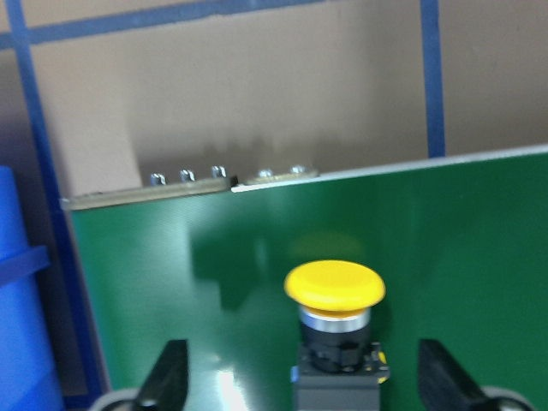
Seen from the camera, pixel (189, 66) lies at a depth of 23.6 centimeters.
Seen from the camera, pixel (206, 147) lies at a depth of 24.4 centimeters.
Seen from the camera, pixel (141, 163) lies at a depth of 24.8 centimeters.
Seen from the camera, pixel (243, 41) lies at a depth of 23.2 centimeters.
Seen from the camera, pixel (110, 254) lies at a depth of 18.6 centimeters.
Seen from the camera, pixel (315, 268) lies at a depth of 17.8 centimeters.
